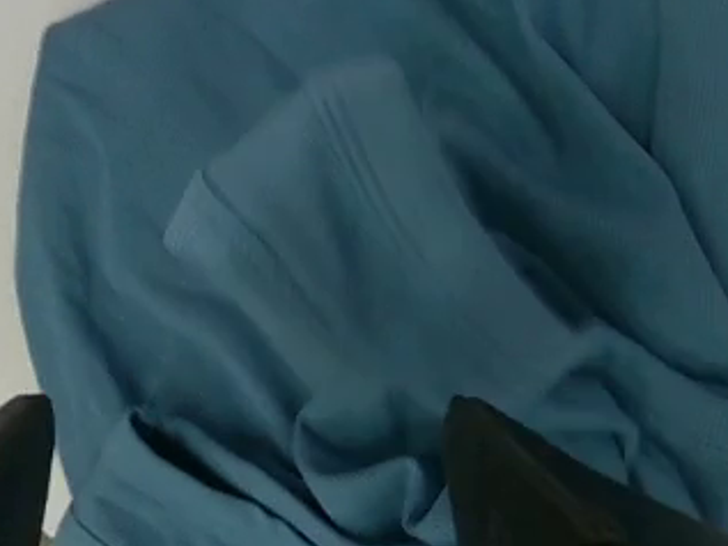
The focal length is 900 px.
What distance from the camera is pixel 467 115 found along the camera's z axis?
28.3 centimetres

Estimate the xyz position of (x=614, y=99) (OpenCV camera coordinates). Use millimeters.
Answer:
(73, -51, 277)

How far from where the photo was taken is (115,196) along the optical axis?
11.97 inches

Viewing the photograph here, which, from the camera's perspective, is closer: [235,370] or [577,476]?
[577,476]

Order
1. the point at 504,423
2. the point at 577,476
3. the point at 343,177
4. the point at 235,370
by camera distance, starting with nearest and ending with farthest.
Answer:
1. the point at 577,476
2. the point at 504,423
3. the point at 343,177
4. the point at 235,370

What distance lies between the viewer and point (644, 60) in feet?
0.91

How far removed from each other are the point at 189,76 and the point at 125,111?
2.6cm

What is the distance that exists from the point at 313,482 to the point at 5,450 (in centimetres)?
17.5

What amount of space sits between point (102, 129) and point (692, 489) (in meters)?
0.22

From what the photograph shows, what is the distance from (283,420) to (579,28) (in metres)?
0.15

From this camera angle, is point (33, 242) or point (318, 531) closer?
point (318, 531)

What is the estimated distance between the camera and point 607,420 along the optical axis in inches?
10.42

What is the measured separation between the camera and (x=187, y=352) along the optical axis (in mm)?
306

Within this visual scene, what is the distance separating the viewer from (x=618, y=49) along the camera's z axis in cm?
27.6

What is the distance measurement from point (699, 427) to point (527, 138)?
0.317 ft

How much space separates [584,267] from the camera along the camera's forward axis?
274 millimetres

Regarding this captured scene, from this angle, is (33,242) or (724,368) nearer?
(724,368)

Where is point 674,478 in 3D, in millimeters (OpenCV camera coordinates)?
(88, 59, 268)

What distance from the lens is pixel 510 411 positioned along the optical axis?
26.4 cm

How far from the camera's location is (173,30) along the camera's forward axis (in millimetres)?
295

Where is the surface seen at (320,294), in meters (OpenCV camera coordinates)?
(-0.014, 0.007, 0.277)

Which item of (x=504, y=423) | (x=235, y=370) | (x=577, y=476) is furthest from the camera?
(x=235, y=370)

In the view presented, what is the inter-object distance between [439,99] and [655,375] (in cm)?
10.3
